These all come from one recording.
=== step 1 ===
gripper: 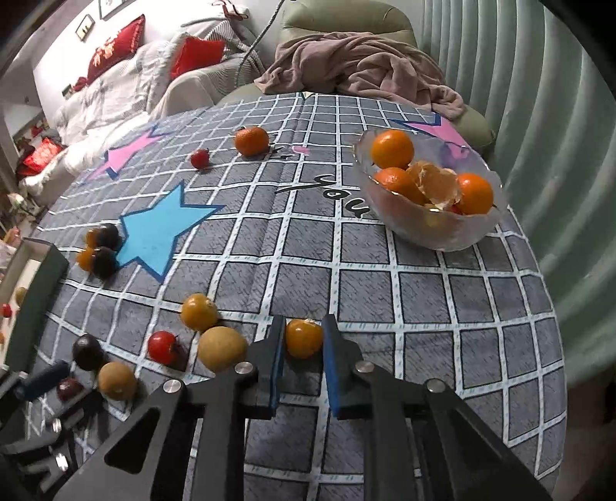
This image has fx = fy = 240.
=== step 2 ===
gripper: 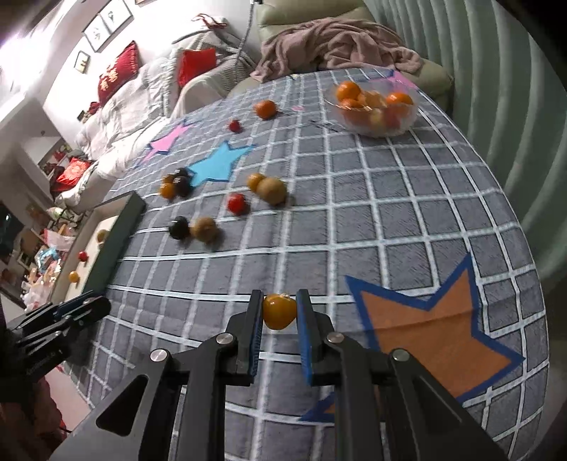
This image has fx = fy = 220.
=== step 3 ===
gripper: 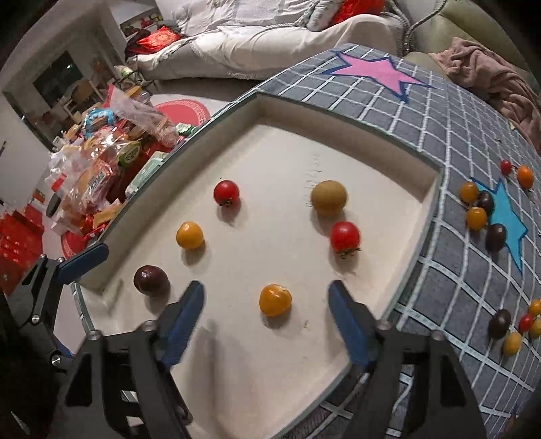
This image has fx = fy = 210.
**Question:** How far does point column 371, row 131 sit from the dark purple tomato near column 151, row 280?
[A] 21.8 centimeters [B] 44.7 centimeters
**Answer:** [A]

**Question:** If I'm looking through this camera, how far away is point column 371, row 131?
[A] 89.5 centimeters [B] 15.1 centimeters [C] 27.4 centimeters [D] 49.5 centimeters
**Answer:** [B]

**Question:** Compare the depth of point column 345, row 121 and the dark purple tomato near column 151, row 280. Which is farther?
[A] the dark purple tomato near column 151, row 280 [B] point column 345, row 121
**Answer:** [B]

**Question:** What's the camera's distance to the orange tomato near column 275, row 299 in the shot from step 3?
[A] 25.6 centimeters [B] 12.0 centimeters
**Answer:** [B]

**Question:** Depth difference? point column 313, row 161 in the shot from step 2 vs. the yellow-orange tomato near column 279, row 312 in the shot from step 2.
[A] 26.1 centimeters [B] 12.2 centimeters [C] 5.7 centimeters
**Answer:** [B]

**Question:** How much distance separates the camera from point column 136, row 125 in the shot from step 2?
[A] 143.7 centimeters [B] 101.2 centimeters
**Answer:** [A]

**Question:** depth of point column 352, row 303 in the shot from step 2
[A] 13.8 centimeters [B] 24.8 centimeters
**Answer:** [A]

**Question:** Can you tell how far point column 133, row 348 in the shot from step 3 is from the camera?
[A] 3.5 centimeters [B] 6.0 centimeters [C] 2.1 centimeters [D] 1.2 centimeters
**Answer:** [B]

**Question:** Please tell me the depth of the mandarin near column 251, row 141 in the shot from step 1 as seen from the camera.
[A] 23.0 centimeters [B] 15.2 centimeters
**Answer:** [A]

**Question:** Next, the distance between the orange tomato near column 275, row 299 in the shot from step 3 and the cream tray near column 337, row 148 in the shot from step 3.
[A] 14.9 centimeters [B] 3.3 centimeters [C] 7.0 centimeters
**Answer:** [A]

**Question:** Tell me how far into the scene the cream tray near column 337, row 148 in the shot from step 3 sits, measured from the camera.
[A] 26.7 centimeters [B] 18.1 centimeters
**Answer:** [B]

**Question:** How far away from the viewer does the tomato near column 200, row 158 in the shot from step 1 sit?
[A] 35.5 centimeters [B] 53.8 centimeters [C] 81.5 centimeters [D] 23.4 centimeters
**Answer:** [D]

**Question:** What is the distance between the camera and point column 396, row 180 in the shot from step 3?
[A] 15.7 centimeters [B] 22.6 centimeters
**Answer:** [A]

